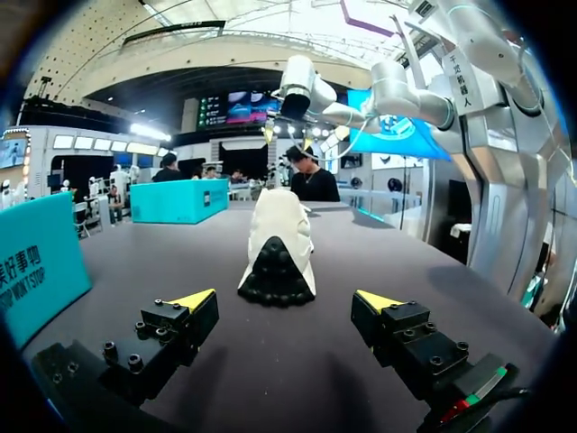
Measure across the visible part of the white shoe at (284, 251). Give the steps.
Actual span ≈ 12.3 cm
Endpoints: (274, 304), (296, 193)
Span in pixels = √((296 − 274)² + (304 − 193)²) = 113 px
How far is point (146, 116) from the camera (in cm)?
467.4
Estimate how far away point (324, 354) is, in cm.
12.8
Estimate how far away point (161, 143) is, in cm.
515.5
